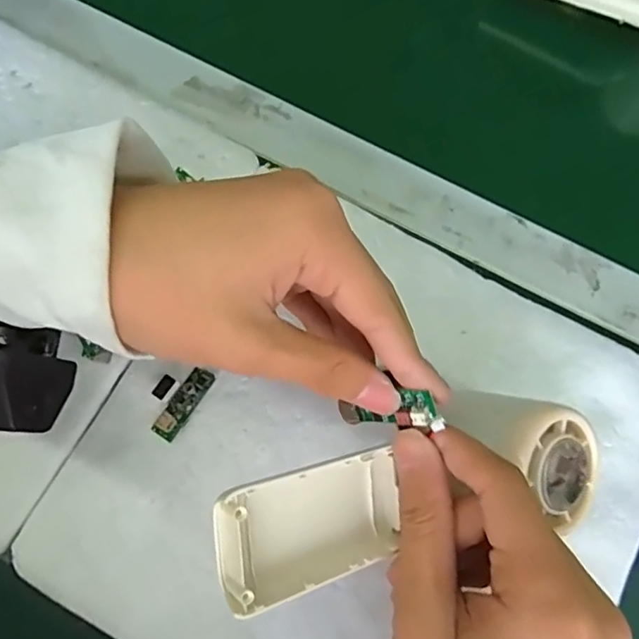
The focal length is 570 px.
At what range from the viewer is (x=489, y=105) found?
0.561 m

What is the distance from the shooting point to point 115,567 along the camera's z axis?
26.8 centimetres

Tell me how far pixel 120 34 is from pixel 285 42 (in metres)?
0.181

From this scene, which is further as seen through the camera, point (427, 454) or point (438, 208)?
point (438, 208)

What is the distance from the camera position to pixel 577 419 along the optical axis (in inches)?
9.41

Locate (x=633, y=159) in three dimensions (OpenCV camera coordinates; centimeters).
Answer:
(31.3, -16.0, 57.0)

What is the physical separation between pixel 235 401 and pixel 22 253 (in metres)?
0.147

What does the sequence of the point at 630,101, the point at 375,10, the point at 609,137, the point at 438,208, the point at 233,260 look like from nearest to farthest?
the point at 233,260, the point at 438,208, the point at 630,101, the point at 375,10, the point at 609,137

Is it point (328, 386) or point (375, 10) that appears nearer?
point (328, 386)

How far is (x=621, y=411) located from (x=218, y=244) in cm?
24.6

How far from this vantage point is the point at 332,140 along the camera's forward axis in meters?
0.352

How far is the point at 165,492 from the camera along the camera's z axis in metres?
0.278

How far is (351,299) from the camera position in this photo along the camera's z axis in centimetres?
19.0

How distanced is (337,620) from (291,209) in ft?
0.665

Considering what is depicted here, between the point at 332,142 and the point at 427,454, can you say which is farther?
the point at 332,142

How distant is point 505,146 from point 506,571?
0.513 metres

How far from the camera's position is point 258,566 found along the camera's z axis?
197 mm

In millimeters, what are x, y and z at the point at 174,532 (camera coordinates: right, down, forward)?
(-71, 104, 274)

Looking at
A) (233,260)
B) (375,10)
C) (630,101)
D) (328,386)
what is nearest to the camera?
(233,260)

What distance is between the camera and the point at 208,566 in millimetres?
269

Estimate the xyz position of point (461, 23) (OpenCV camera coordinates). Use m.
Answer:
(0.122, -0.256, 0.491)

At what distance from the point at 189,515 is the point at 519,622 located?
164 millimetres

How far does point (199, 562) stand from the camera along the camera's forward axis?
0.270 metres
